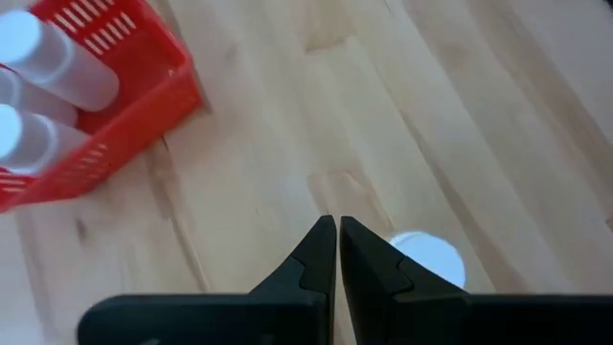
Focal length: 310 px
Where should a text box go to avoid covering the red basket at (116, 27), left or right?
Answer: right
Suppose a fan blew on the white-capped bottle at (39, 140) from the side that faces the centre of the picture. Which way would it get pushed, right or left?
Answer: left
Would a sideways shift to the camera's left take the gripper away from or toward the white-capped bottle at (39, 140)?
Answer: toward
To reach the red basket at (116, 27) from the image centre, should the gripper move away from or towards the image's left edge?
Answer: towards
